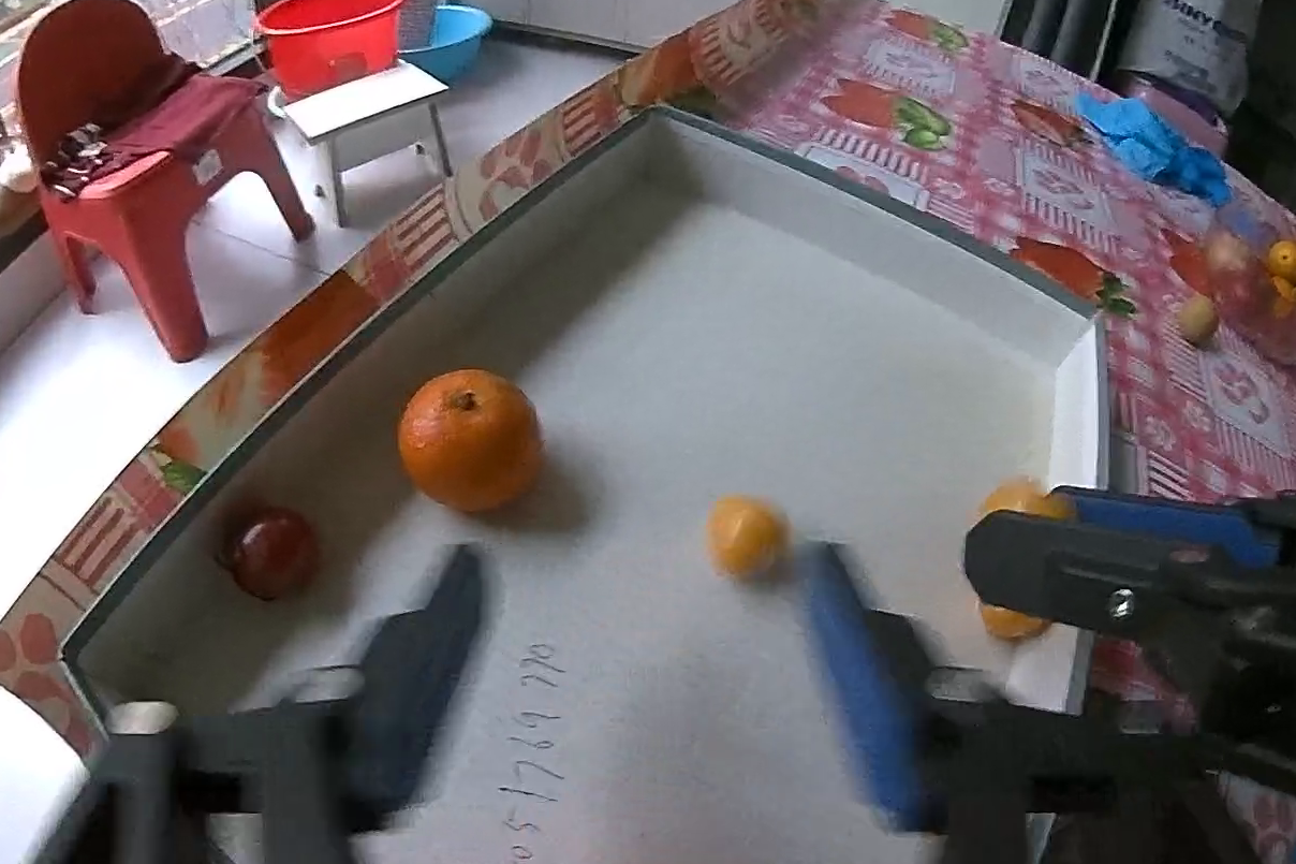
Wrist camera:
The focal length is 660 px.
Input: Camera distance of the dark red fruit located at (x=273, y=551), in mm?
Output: Looks like 142 mm.
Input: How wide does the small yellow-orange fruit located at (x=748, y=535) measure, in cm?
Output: About 2.3 cm across.
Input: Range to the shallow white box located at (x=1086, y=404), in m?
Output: 0.200 m, roughly.
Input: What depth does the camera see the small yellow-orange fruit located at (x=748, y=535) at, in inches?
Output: The camera is 6.5 in from the small yellow-orange fruit located at (x=748, y=535).
